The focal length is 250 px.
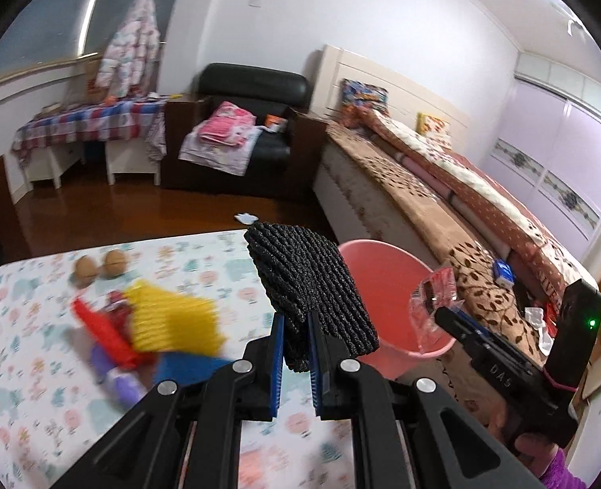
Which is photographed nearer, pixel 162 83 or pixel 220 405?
pixel 220 405

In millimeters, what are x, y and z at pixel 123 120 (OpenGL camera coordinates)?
(-973, 708, -976)

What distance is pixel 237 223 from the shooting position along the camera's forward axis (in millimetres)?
1225

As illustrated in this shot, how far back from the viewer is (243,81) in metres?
1.418

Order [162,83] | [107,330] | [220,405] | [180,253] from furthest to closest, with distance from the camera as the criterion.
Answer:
[162,83] > [180,253] > [107,330] > [220,405]

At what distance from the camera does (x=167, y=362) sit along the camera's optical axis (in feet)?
0.516

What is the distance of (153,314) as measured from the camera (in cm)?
16.3

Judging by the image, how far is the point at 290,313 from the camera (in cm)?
12.6

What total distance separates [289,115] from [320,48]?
2.577 feet

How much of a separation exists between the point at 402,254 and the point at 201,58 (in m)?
1.964

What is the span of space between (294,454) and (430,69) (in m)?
2.580

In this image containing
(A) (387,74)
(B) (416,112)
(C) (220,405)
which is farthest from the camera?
(B) (416,112)

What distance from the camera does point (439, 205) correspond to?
751mm

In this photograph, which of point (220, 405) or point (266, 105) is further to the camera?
point (266, 105)

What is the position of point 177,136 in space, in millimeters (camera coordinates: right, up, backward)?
(-660, 593, -1123)

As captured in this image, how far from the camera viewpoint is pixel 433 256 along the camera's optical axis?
576 millimetres

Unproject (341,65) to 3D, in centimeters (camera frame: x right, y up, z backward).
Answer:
(31.7, 137.8, -149.6)

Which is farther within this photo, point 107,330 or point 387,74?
point 387,74

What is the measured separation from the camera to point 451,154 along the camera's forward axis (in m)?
1.728

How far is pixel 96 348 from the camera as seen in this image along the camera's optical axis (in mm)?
160

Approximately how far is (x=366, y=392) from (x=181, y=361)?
0.163m

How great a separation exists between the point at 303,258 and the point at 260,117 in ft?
5.225

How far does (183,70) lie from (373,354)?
2028 mm
